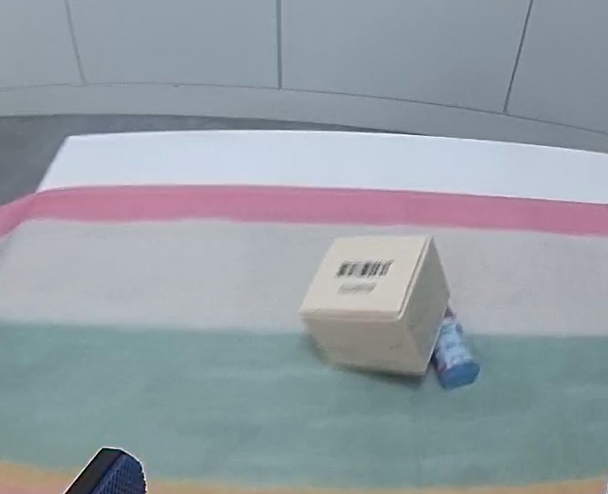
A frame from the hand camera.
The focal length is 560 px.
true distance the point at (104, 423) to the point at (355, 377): 5.0 inches.
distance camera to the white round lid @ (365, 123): Not in frame.
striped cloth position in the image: (381, 428)
